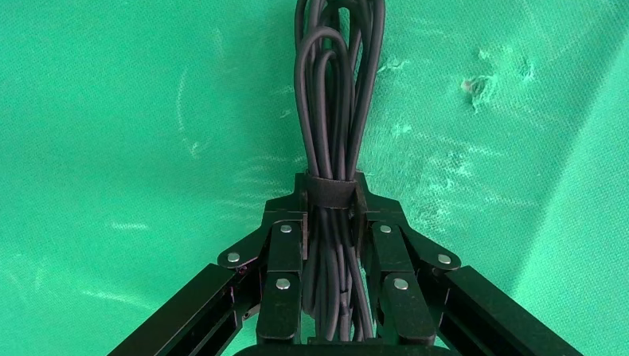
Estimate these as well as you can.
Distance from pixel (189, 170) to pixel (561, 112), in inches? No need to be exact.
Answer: Best guess: 7 in.
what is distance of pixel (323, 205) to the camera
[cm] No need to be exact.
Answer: Close to 15 cm.
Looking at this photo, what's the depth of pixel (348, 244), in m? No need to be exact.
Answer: It's 0.15 m away.
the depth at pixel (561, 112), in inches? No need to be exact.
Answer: It's roughly 6 in from the lens.
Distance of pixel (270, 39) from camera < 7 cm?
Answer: no
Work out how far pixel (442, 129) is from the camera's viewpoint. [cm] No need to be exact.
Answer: Maybe 16 cm.
